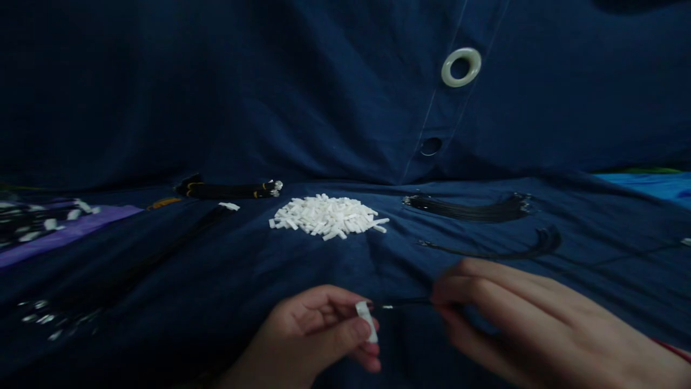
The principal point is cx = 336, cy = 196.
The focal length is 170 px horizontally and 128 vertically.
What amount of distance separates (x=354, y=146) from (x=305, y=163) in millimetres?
131

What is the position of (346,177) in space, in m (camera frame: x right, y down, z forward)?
(0.026, -0.065, 0.448)

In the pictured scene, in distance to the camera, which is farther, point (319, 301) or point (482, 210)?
point (482, 210)

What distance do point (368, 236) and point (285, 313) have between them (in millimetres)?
198

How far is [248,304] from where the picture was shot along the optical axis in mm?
199

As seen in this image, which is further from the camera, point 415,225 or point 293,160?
point 293,160

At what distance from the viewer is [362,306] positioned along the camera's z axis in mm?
135

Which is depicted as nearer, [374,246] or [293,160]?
[374,246]

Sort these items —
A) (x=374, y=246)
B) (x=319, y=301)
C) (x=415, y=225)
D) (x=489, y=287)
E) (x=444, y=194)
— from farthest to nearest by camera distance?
(x=444, y=194), (x=415, y=225), (x=374, y=246), (x=319, y=301), (x=489, y=287)

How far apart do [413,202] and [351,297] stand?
12.99 inches

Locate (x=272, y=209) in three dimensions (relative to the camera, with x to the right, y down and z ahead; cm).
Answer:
(-14.6, 4.0, 39.2)

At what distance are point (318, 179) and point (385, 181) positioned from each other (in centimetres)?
17.7

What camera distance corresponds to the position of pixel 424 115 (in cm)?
35.2

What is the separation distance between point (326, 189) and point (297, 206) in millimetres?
109

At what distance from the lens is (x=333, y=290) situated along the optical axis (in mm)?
154

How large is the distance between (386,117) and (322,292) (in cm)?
39.7

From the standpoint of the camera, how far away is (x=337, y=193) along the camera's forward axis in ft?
1.471

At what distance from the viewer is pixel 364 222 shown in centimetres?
32.6

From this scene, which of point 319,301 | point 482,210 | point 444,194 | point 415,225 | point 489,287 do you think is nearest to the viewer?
point 489,287

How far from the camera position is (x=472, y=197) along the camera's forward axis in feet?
1.408

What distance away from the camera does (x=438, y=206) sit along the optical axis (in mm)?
396

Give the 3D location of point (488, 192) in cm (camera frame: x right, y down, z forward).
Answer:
(39.8, -1.4, 44.9)

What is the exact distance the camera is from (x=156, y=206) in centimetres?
38.3
